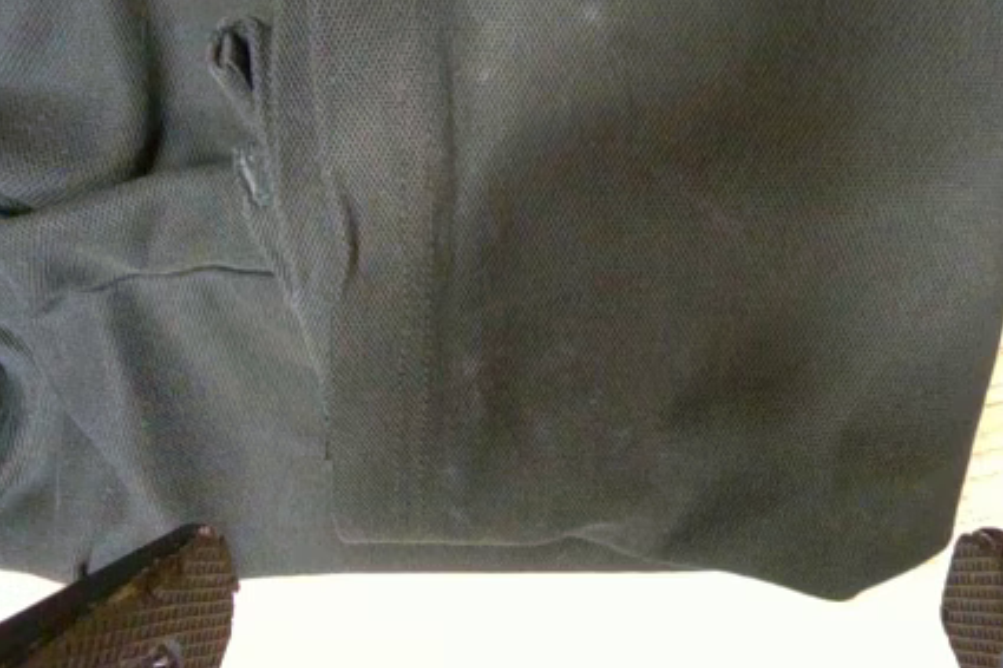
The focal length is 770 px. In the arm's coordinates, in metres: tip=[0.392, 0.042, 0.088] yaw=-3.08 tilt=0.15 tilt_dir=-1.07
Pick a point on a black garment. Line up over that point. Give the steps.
Black garment: pixel (525, 298)
Where the gripper would land: (612, 344)
Error right in the picture ≈ -0.019 m
Error up in the picture ≈ 0.011 m
Picture right, in the arm's axes = (cos(yaw), sin(yaw)) = (cos(-3.08), sin(-3.08)) = (-0.998, -0.062)
Picture up, in the arm's axes = (-sin(yaw), cos(yaw)) = (0.062, -0.998)
Move = error right * picture right + error up * picture up = -0.019 * (-0.998, -0.062) + 0.011 * (0.062, -0.998) = (0.020, -0.010) m
New position = tip + move = (0.392, 0.042) + (0.020, -0.010) = (0.412, 0.032) m
Distance to move = sqrt(0.020^2 + (-0.010)^2) = 0.022 m
Lined up before moving (within 0.02 m)? 0.022 >= 0.02, so no
